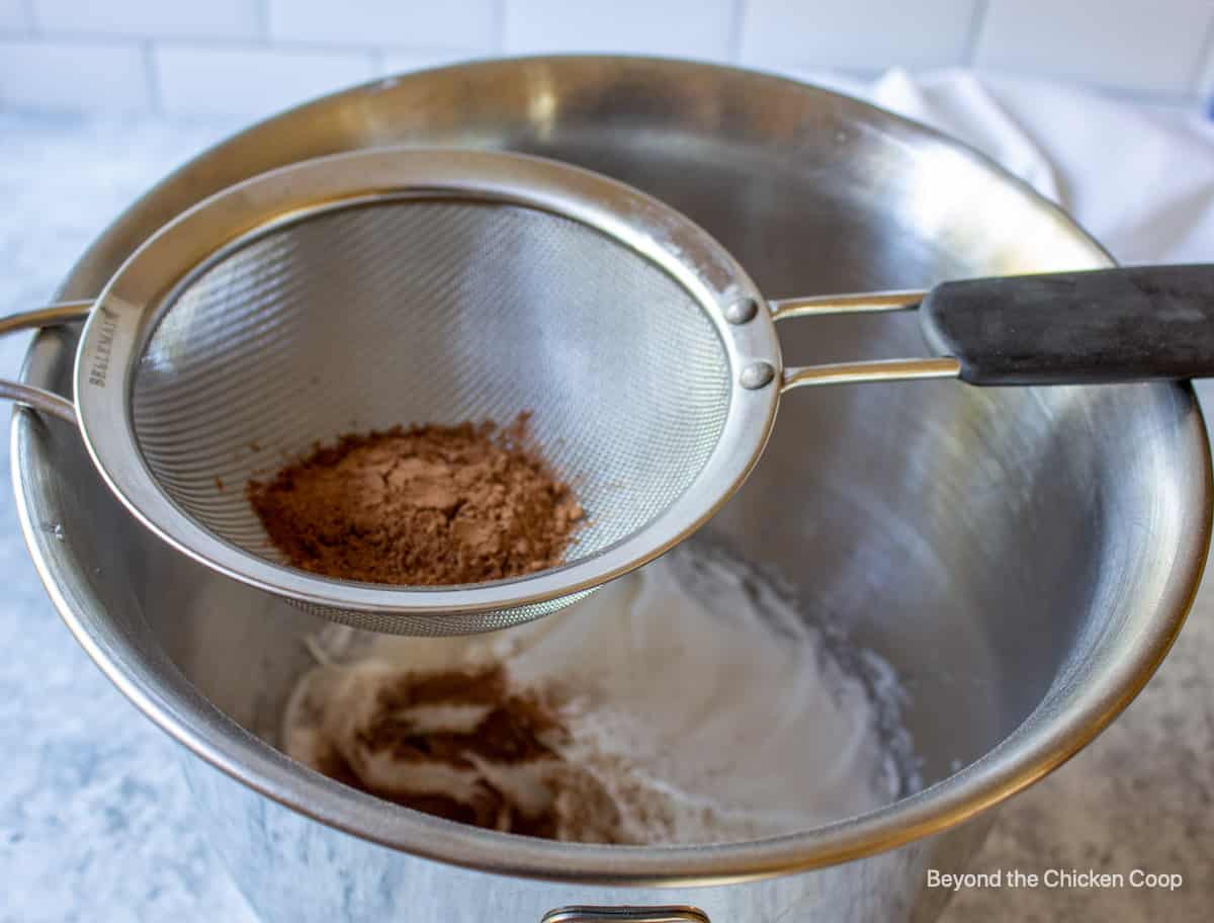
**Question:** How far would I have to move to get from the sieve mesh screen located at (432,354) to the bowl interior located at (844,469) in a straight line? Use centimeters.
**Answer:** Estimated: 10 centimeters.

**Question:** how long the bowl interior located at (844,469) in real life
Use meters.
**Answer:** That's around 0.25 meters.

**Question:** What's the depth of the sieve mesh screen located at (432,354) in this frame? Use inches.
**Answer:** Maybe 16 inches.

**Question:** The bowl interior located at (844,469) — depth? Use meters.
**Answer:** Around 0.43 meters.

